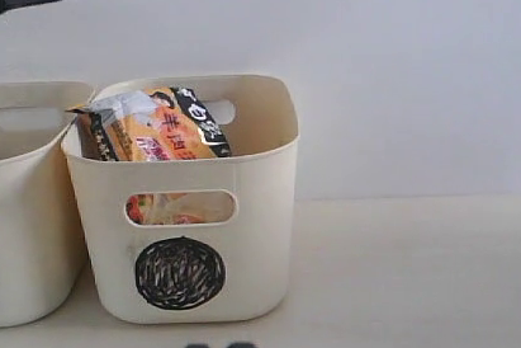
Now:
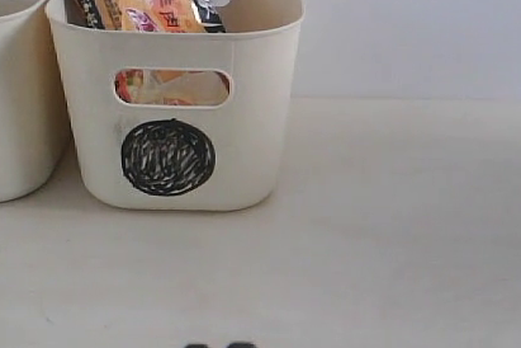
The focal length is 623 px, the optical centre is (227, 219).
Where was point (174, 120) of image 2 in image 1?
[183, 237]
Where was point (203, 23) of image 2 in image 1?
[208, 143]
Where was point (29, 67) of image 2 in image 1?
[47, 197]
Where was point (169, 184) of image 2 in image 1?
[182, 298]
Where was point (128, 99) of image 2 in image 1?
[140, 220]
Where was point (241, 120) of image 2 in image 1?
[247, 233]
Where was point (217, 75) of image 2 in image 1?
[222, 194]
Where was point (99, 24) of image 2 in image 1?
[111, 153]
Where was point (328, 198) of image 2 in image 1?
[339, 302]
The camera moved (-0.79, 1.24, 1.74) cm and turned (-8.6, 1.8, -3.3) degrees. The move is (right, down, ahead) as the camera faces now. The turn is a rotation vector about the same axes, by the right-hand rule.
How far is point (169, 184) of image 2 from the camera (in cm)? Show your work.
In image 1: (182, 298)
Lens distortion: small
Without the rotation = (182, 298) rotated by (8.6, -1.8, 3.3) degrees = (161, 201)
Parallax in y = 201 − 184 = 17 px
Pixels from centre = 201 − 219 = -18 px
Depth = (focal length × move down − pixels from centre × move ahead) / parallax = (623 × 1.24 − (-18) × 1.74) / 17 = (772.52 − (-31.32)) / 17 = 803.84 / 17 = 47.3 cm
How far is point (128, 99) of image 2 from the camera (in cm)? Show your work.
In image 1: (140, 220)
Lens distortion: small
Without the rotation = (140, 220) rotated by (8.6, -1.8, 3.3) degrees = (122, 120)
Parallax in y = 120 − 99 = 21 px
Pixels from centre = 120 − 219 = -99 px
Depth = (focal length × move down − pixels from centre × move ahead) / parallax = (623 × 1.24 − (-99) × 1.74) / 21 = (772.52 − (-172.26)) / 21 = 944.78 / 21 = 45.0 cm
